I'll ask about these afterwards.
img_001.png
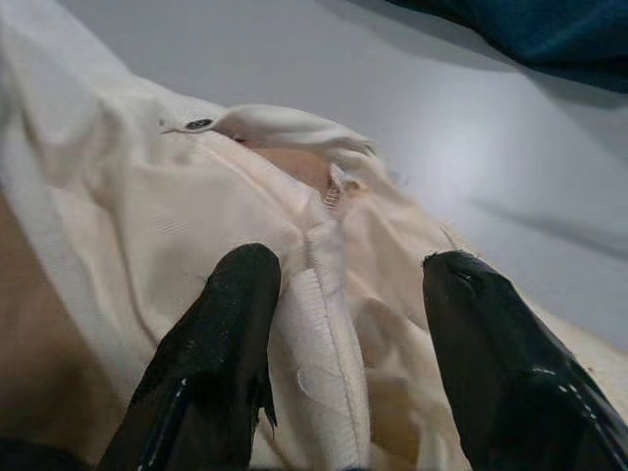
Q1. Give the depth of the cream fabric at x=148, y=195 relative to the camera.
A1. 5.0 in

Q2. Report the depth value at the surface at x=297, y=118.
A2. 6.9 in

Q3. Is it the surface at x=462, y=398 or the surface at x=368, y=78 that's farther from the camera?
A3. the surface at x=368, y=78

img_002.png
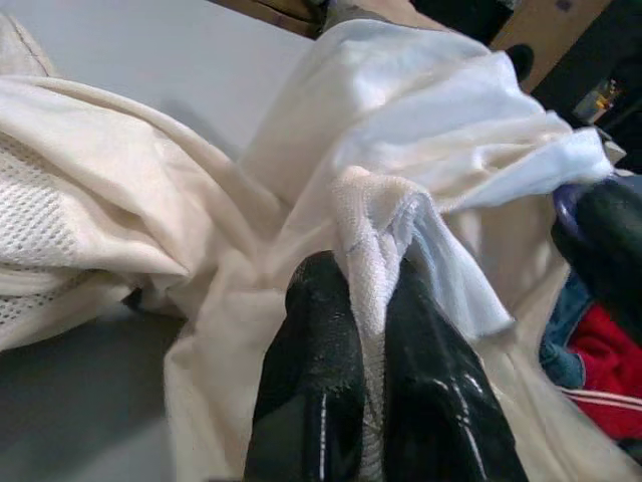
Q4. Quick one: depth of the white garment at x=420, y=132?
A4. 6.0 in

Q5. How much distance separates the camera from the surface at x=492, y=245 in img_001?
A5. 6.9 in

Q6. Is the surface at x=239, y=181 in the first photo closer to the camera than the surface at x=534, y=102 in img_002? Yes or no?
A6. yes

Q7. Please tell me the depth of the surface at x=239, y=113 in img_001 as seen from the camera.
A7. 6.8 in

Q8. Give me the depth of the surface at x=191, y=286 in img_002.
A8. 6.4 in

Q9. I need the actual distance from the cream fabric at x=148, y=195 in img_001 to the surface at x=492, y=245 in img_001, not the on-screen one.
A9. 5.5 in

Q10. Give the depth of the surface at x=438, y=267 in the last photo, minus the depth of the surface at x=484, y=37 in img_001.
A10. -7.1 in

